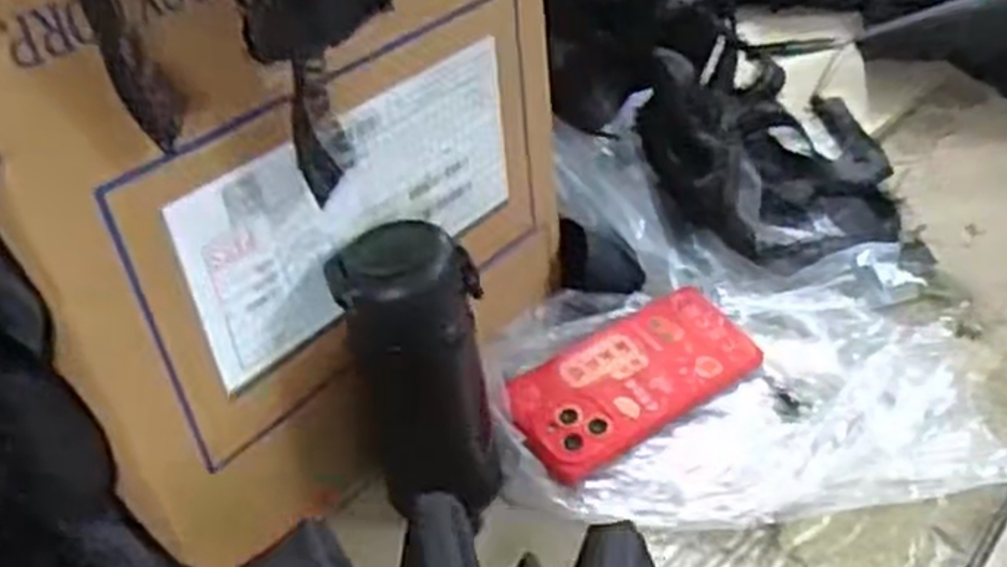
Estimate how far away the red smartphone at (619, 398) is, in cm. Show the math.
Opposite edges: (526, 445), (729, 317)
True size across the line of sight ≈ 14.9 cm
Apparent size = sqrt((729 - 526)^2 + (445 - 317)^2) = 240 px
Focal length ≈ 1010 px
Depth = focal length * true size / apparent size = 1010 * 14.9 / 240 = 62.7 cm
